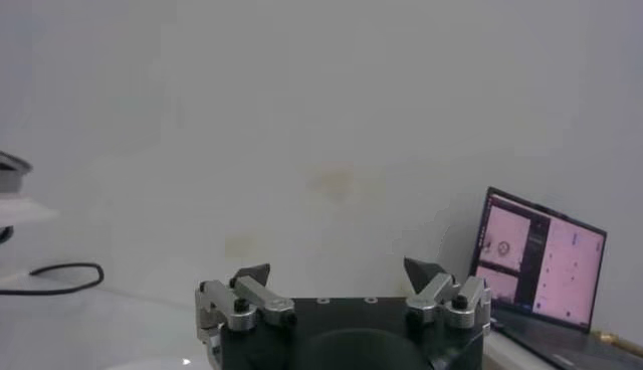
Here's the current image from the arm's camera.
How far into the scene is the spot at pixel <217, 44>, counting from the camera? Report lengths in inches. Return JSON.
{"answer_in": 26.2}
How far does the camera sit from the spot at pixel <170, 237>? Report lengths in inches. Return JSON.
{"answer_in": 25.8}
Need depth of the spot at pixel <615, 240> from the camera. Report lengths in inches. Return JSON.
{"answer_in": 35.9}
